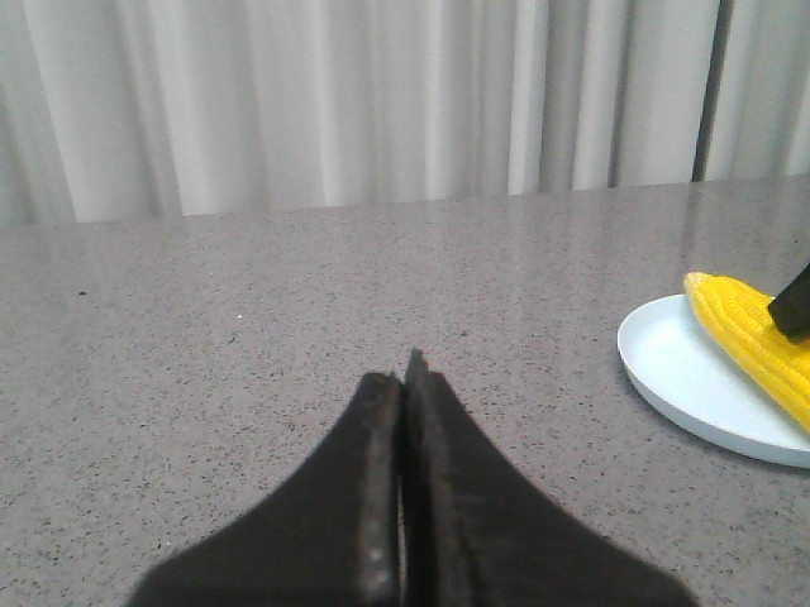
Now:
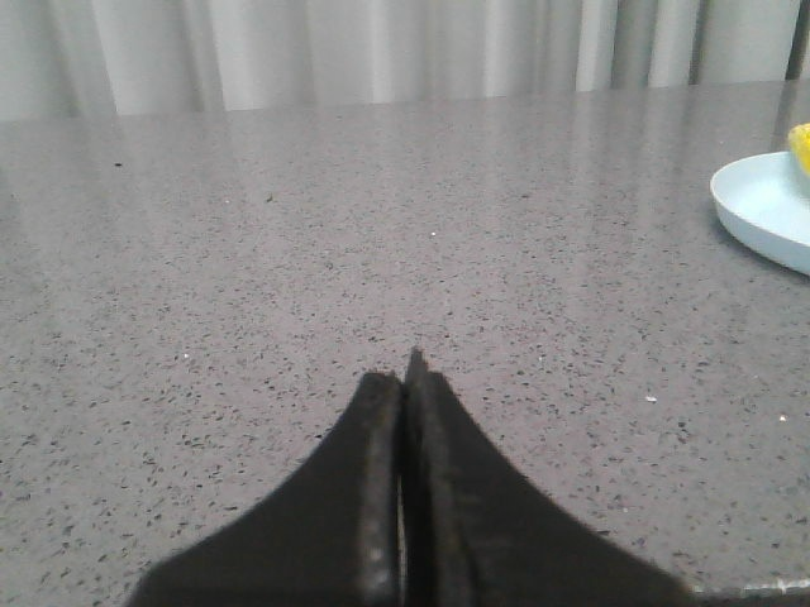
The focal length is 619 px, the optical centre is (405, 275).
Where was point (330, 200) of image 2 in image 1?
[288, 338]
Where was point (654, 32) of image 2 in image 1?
[576, 143]
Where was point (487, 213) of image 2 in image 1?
[429, 355]
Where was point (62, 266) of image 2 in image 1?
[42, 427]
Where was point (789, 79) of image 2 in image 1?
[694, 181]
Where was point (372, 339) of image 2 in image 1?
hidden
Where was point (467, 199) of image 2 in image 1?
[411, 337]
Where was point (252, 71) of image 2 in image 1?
[209, 179]
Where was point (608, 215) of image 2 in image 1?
[531, 359]
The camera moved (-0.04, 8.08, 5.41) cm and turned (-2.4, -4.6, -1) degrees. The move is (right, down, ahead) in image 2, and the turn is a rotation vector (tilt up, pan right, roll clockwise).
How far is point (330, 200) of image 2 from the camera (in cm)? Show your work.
Same point in image 1: (288, 338)
Lens distortion: small
Corrected for the turn = (288, 338) rotated by (2.4, 4.6, 1) degrees = (338, 310)
Disparity in y = 310 - 200 = 110 px
Pixels from centre = 310 - 275 = 35 px
Depth = (focal length * move down - pixels from centre * move ahead) / disparity = (619 * 8.08 - 35 * 5.41) / 110 = (5001.52 - 189.35) / 110 = 4812.17 / 110 = 43.7 cm
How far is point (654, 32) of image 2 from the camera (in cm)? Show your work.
Same point in image 1: (576, 143)
Lens distortion: small
Corrected for the turn = (576, 143) rotated by (2.4, 4.6, 1) degrees = (635, 115)
Disparity in y = 115 - 32 = 83 px
Pixels from centre = 115 - 275 = -160 px
Depth = (focal length * move down - pixels from centre * move ahead) / disparity = (619 * 8.08 - (-160) * 5.41) / 83 = (5001.52 - (-865.6)) / 83 = 5867.12 / 83 = 70.7 cm
